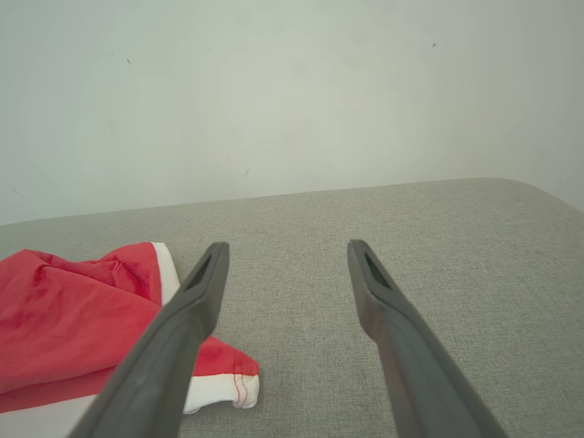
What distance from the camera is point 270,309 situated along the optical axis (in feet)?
0.865

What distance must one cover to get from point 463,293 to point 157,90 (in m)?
0.624

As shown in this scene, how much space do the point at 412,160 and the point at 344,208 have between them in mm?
294

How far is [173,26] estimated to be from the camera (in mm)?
539

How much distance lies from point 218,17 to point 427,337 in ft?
2.048

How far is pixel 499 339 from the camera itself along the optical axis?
216 mm

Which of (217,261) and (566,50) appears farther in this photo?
(566,50)

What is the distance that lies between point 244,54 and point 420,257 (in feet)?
1.577

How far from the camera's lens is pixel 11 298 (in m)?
0.232

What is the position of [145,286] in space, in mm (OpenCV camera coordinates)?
(-128, 59, 264)

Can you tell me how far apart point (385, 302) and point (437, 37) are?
0.610 metres

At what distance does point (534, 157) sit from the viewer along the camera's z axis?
602 mm

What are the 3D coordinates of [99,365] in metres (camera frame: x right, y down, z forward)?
(-0.127, 0.096, 0.196)

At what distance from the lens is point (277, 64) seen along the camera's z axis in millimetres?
558

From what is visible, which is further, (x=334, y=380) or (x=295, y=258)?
(x=295, y=258)

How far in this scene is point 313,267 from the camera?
0.304 meters

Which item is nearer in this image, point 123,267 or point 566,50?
point 123,267

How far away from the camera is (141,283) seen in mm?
268

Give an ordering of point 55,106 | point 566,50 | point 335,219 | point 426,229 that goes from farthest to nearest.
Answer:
point 55,106 → point 566,50 → point 335,219 → point 426,229

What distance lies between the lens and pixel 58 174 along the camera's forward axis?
69.0cm

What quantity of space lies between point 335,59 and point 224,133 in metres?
0.262

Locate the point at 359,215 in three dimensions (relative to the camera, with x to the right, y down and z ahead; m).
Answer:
(0.088, -0.004, 0.391)

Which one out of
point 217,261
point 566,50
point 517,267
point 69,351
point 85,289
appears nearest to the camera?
point 217,261
